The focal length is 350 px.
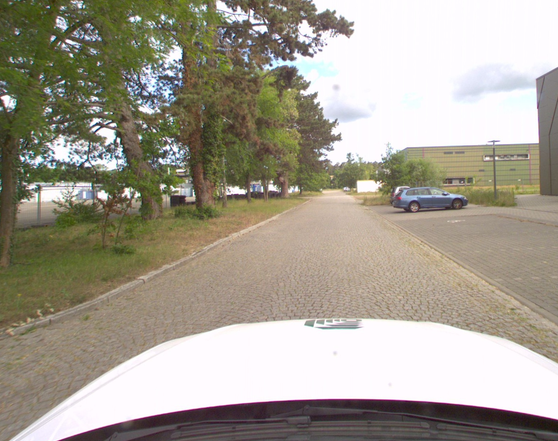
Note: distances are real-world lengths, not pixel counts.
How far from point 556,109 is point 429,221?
19.2 m

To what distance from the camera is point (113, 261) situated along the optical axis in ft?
24.4

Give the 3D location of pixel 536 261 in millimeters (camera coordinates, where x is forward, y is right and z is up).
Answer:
(6596, 5251, -835)

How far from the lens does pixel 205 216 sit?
50.7 feet

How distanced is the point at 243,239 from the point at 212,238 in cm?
115

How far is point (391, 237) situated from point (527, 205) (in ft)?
46.5

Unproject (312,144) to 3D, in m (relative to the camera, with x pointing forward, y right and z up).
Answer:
(34.60, 3.50, 7.53)

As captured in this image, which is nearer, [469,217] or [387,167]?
[469,217]

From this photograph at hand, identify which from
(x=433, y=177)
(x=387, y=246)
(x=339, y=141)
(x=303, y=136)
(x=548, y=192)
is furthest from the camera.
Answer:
(x=433, y=177)

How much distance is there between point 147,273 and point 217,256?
225 centimetres

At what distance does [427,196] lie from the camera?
20.0 meters

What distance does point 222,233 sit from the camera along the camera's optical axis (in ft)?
40.4

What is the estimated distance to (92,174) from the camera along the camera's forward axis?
20.2 meters

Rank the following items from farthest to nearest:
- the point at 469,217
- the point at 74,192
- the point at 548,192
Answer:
the point at 548,192 > the point at 74,192 > the point at 469,217

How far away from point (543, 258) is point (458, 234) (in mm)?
4119

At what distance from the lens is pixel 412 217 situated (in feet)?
57.9

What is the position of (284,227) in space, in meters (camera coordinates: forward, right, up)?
(15.29, 0.33, -0.25)

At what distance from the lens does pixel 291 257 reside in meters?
8.02

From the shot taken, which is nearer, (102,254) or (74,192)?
(102,254)

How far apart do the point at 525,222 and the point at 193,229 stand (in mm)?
12176

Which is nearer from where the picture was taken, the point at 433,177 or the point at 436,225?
the point at 436,225

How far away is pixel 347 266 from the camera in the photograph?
691cm

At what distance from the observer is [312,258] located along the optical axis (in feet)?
25.8
